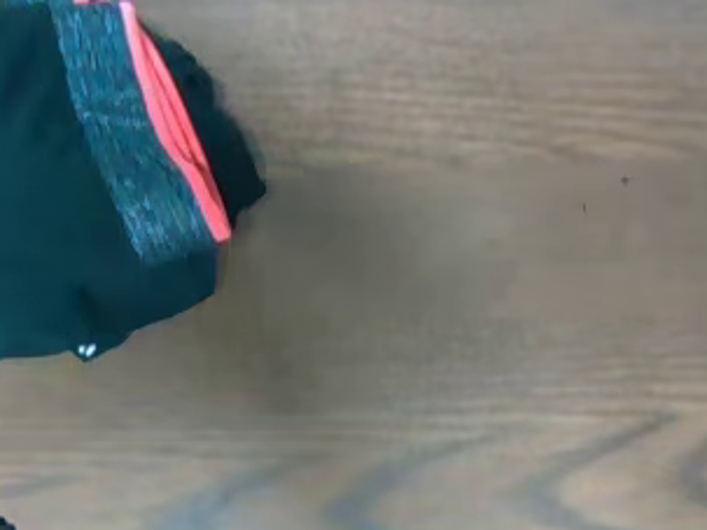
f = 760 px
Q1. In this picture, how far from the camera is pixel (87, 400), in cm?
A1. 44.3 centimetres

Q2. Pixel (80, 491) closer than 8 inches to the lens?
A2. Nope

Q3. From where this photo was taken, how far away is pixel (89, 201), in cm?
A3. 37.4 centimetres

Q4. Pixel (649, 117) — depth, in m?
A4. 0.540 metres

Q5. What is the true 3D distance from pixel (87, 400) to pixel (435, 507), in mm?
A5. 211 millimetres

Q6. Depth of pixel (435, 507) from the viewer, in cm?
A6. 43.3 centimetres

